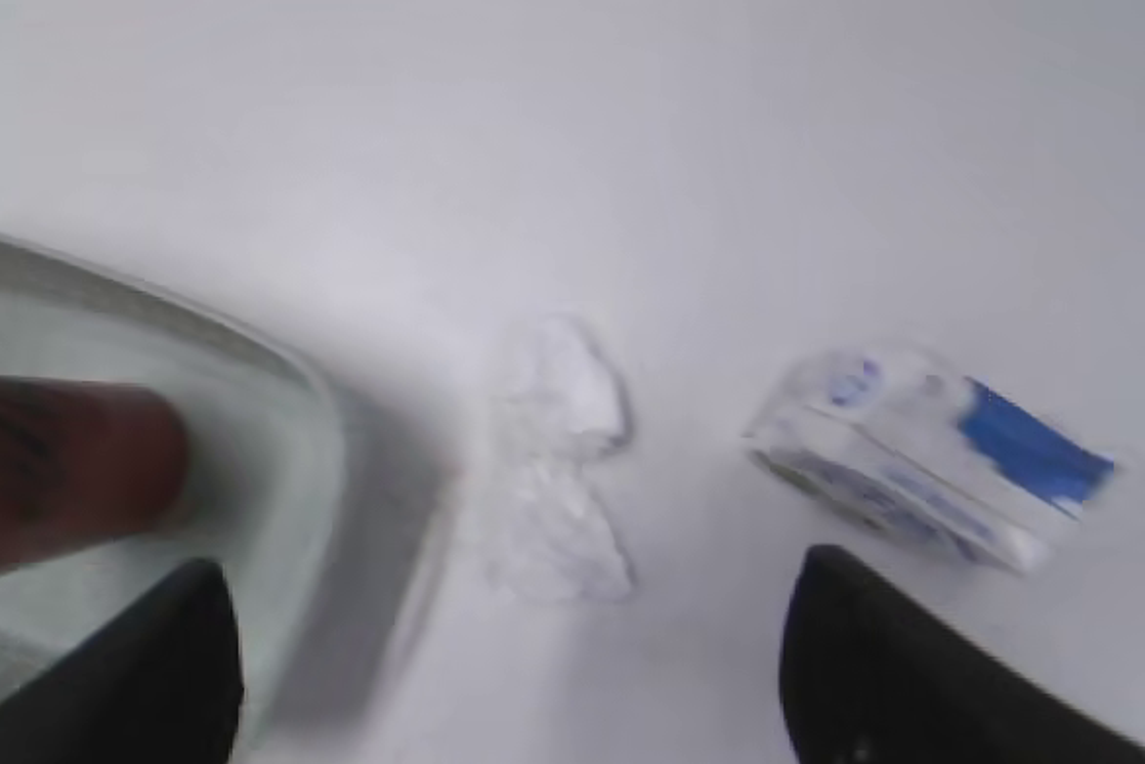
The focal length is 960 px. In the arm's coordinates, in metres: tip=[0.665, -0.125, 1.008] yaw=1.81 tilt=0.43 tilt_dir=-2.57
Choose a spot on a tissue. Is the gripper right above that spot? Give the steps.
Tissue: pixel (555, 469)
Where the gripper would land: (593, 493)
Offset right in the image ≈ -0.012 m
Offset up in the image ≈ 0.008 m
Image right, in the arm's axes = (cos(yaw), sin(yaw)) = (cos(1.81), sin(1.81)) = (-0.237, 0.972)
Image up, in the arm's axes = (-sin(yaw), cos(yaw)) = (-0.972, -0.237)
Move = offset right × image right + offset up × image up = -0.012 × (-0.237, 0.972) + 0.008 × (-0.972, -0.237) = (-0.005, -0.014) m
Target = tip + move = (0.665, -0.125) + (-0.005, -0.014) = (0.660, -0.139) m
Length of the move = √((-0.005)² + (-0.014)²) = 0.015 m
Lined up (within 0.02 m)? 0.015 < 0.02, so yes
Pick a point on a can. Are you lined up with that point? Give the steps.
Can: pixel (32, 481)
Where the gripper would land: (593, 493)
Offset right in the image ≈ -0.136 m
Offset up in the image ≈ 0.012 m
Image right, in the arm's axes = (cos(yaw), sin(yaw)) = (cos(1.81), sin(1.81)) = (-0.237, 0.972)
Image up, in the arm's axes = (-sin(yaw), cos(yaw)) = (-0.972, -0.237)
Move = offset right × image right + offset up × image up = -0.136 × (-0.237, 0.972) + 0.012 × (-0.972, -0.237) = (0.021, -0.135) m
Target = tip + move = (0.665, -0.125) + (0.021, -0.135) = (0.686, -0.260) m
Length of the move = √(0.021² + (-0.135)²) = 0.137 m
Lined up (within 0.02 m)? 0.137 ≥ 0.02, so no
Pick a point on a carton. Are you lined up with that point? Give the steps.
Carton: pixel (931, 460)
Where the gripper would land: (593, 493)
Offset right in the image ≈ 0.087 m
Offset up in the image ≈ 0.016 m
Image right, in the arm's axes = (cos(yaw), sin(yaw)) = (cos(1.81), sin(1.81)) = (-0.237, 0.972)
Image up, in the arm's axes = (-sin(yaw), cos(yaw)) = (-0.972, -0.237)
Move = offset right × image right + offset up × image up = 0.087 × (-0.237, 0.972) + 0.016 × (-0.972, -0.237) = (-0.036, 0.081) m
Target = tip + move = (0.665, -0.125) + (-0.036, 0.081) = (0.629, -0.044) m
Length of the move = √((-0.036)² + 0.081²) = 0.089 m
Lined up (within 0.02 m)? 0.089 ≥ 0.02, so no
